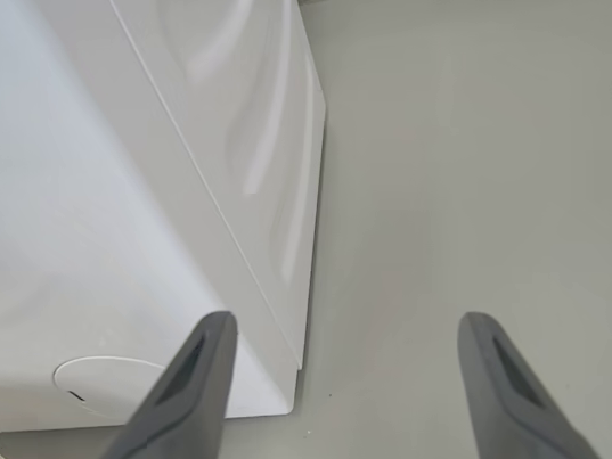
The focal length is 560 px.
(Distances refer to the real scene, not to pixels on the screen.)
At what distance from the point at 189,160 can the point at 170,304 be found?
79 millimetres

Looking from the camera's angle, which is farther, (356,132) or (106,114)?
(356,132)

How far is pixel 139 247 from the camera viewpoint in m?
0.268

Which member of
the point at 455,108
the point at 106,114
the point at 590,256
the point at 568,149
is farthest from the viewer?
the point at 455,108

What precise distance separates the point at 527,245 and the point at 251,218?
25.5 cm

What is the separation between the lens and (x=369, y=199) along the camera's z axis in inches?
22.44

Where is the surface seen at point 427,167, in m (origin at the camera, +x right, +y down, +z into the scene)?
(0.127, -0.064, 0.580)

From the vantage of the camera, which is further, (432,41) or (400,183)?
(432,41)

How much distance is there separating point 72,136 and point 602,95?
0.557 m

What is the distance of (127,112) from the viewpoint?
236 mm

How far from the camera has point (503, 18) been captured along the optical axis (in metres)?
0.743

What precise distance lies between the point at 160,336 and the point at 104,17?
181mm

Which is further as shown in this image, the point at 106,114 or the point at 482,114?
the point at 482,114

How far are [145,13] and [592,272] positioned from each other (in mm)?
379

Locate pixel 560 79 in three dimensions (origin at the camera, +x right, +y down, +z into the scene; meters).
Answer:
(0.287, -0.170, 0.624)

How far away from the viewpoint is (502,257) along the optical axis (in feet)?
1.562

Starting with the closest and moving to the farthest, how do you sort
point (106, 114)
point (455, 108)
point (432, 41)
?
1. point (106, 114)
2. point (455, 108)
3. point (432, 41)

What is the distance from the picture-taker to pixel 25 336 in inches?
13.48

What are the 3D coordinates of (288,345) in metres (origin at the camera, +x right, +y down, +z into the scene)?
(-0.012, 0.085, 0.411)

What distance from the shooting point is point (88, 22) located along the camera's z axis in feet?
0.707

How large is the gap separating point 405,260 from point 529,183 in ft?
0.472

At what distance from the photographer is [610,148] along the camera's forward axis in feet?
1.732

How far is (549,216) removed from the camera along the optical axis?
1.613 ft
